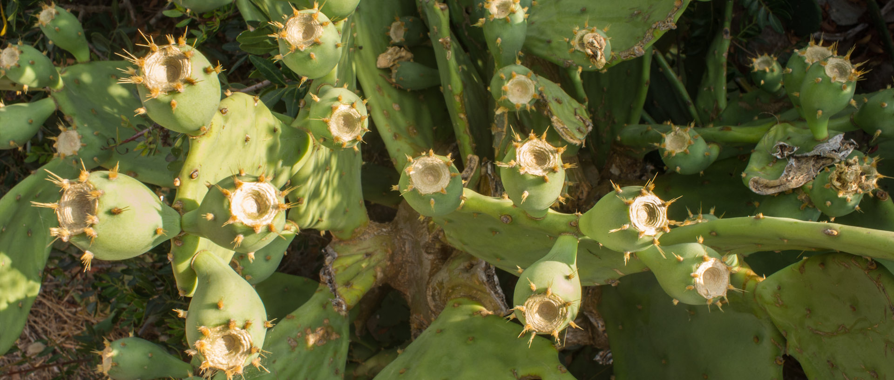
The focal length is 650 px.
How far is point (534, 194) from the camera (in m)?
0.337
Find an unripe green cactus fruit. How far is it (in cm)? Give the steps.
Position in the image: (110, 216)
Edge pixels: (33, 202), (179, 230)
Apparent size = √((179 - 33)² + (230 - 202)²) = 149 px
True size ≈ 6.3 cm
Distance = focal length × true size / apparent size = 650 × 6.3 / 149 = 27.5 cm
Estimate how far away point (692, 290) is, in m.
0.319
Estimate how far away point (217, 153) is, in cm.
35.4
